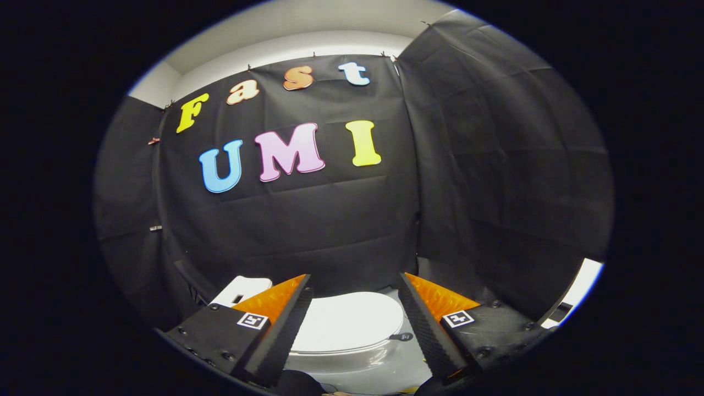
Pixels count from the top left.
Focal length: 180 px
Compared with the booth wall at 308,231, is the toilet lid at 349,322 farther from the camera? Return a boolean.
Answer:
false
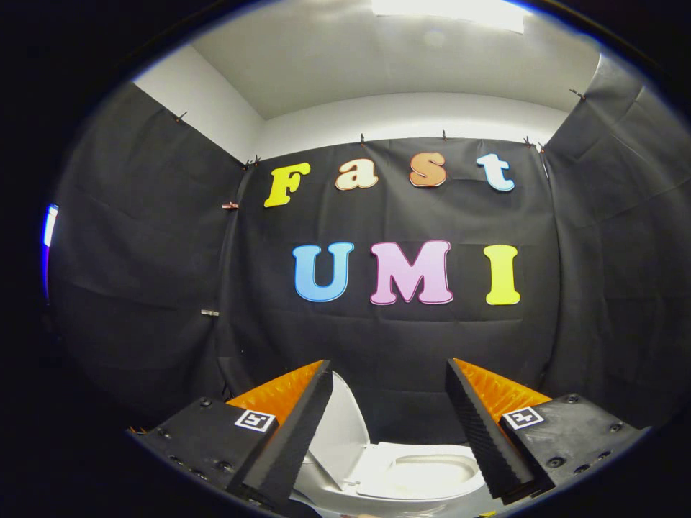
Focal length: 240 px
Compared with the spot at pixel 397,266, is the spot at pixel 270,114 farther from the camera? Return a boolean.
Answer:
true
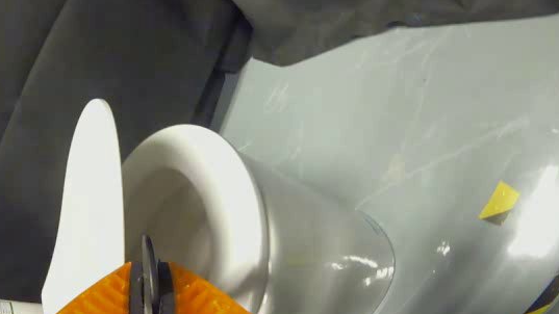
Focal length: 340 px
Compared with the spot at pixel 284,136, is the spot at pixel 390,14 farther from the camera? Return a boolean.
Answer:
false
